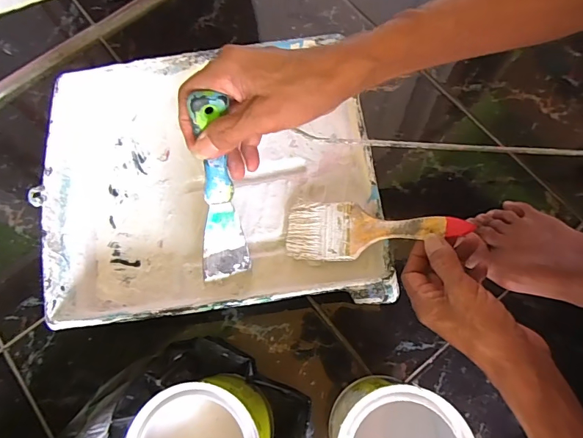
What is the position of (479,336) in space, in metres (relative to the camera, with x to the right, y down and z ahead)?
(0.138, 0.086, 0.307)

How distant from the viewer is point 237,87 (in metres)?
0.294

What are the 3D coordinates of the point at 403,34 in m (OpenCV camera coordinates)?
(0.076, -0.124, 0.281)

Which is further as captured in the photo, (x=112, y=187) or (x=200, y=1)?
(x=200, y=1)

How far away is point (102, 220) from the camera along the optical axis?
1.631ft

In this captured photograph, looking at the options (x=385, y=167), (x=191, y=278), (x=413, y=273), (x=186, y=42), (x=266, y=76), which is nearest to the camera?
(x=266, y=76)

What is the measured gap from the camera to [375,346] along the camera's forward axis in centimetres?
45.0

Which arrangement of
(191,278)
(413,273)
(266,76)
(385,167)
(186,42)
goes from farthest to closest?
(186,42) → (385,167) → (191,278) → (413,273) → (266,76)

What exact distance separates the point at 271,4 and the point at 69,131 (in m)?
0.320

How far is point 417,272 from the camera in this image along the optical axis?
386 mm

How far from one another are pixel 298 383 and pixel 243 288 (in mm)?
117

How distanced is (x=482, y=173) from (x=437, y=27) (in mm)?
266

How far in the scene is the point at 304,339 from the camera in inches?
17.83

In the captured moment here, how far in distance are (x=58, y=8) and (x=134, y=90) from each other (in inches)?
8.32

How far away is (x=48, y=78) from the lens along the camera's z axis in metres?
0.567

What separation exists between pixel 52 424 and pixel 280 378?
0.241m

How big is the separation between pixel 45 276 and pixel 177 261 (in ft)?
0.421

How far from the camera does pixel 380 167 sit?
1.664 ft

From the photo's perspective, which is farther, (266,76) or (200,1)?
(200,1)

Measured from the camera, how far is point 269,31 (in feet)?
1.905

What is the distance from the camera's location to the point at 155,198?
1.637 feet

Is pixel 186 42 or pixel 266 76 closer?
pixel 266 76

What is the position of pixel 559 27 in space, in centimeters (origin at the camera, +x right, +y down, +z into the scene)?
(19.0, -13.6, 29.6)
